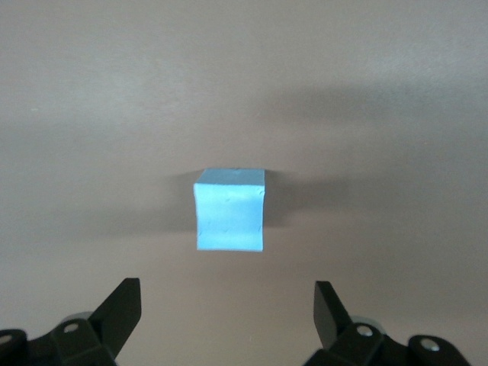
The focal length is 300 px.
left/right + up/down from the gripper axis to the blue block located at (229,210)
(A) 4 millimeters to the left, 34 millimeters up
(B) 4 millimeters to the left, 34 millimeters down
(A) 4 millimeters to the left, 34 millimeters up
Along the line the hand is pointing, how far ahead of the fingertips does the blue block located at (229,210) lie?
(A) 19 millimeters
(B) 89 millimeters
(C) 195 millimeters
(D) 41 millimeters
(B) 89 millimeters
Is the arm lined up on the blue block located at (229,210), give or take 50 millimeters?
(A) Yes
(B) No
(A) Yes
